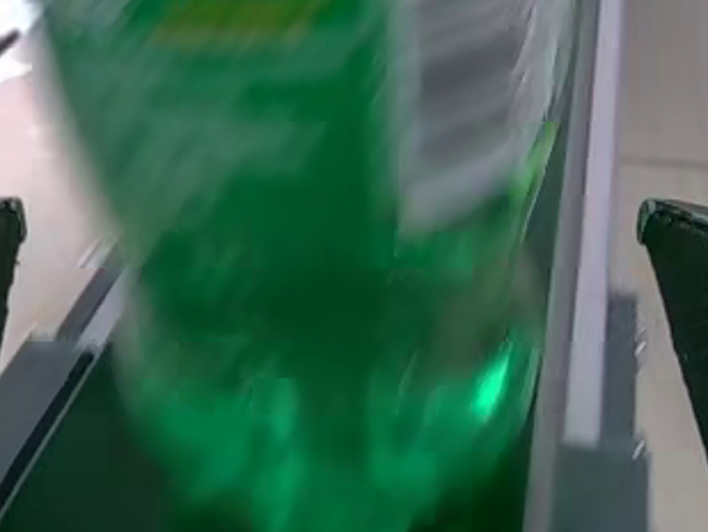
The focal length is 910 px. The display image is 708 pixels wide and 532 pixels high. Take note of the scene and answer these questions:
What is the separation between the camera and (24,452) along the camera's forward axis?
15.1 cm

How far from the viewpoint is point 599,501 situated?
138mm

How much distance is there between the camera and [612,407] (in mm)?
154

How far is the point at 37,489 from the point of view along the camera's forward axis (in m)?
0.146

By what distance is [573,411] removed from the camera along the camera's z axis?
0.498ft

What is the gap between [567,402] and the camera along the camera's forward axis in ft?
0.504

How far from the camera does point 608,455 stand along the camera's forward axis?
0.145 m

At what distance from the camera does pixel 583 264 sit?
18.0 cm

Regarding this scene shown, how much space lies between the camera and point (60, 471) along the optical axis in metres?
0.149
